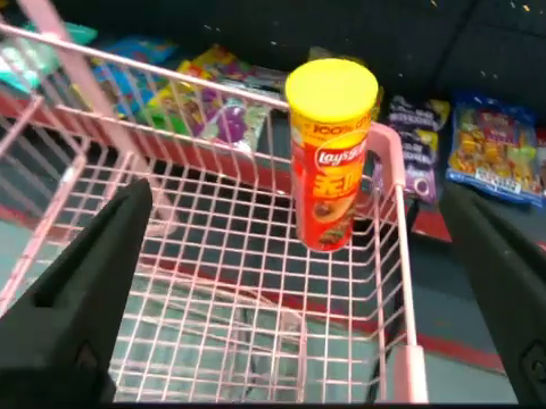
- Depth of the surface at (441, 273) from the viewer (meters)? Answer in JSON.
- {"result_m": 1.00}
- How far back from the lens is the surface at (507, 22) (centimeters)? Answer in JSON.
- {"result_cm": 63}
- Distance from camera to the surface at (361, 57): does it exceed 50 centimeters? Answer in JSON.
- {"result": true}
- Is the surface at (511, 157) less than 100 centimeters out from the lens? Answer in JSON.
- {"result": true}
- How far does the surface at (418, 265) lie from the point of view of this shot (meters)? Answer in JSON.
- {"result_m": 1.00}
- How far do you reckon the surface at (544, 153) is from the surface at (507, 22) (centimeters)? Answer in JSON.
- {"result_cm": 24}
